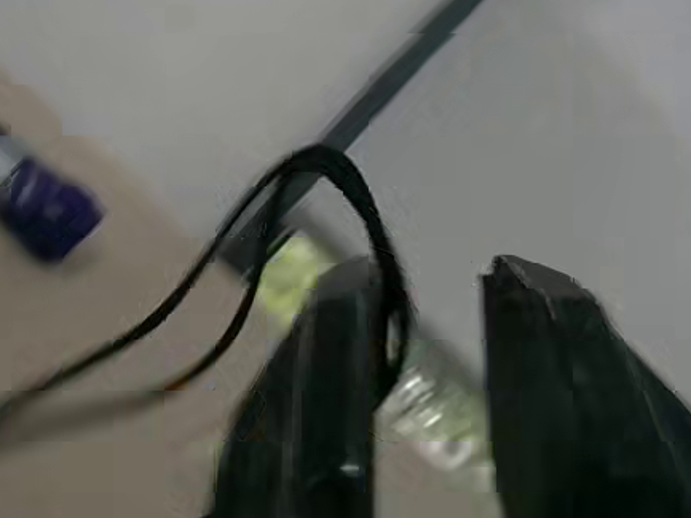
Please tell me the depth of the point at (350, 364) as seen from the camera. Use cm. Number only.
7.2

Tell me the distance from the viewpoint to the point at (548, 364). Use cm. Number only.
7.1

Find the distance between the point at (583, 397) and the camera. Use cm. Number only.
6.6

Distance of the point at (554, 359) from the lens, in cm? Number only.
7.1

Say whether the point at (356, 308) is located less than 10 cm from the camera that shot this. Yes or no?
Yes

